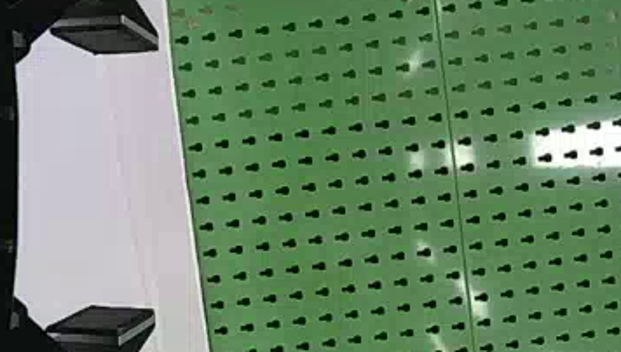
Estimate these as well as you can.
the spot at 595,28 z-depth (inches): 26.3
3D dist the spot at 525,189 to the spot at 124,67 (inches): 29.6
the spot at 525,189 depth (from camera) (inches): 27.1
